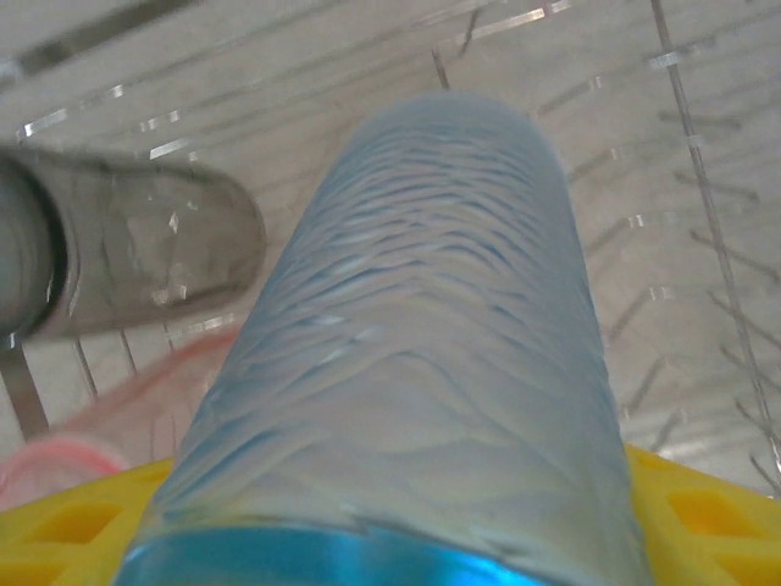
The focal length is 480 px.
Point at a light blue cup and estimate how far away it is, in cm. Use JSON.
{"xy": [415, 342], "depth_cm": 6.6}
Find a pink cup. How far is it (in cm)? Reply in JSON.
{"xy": [73, 458], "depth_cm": 13.5}
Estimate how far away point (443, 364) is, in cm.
6.4
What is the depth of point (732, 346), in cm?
26.9
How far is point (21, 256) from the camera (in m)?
0.128
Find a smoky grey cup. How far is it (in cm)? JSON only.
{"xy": [134, 256], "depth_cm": 15.9}
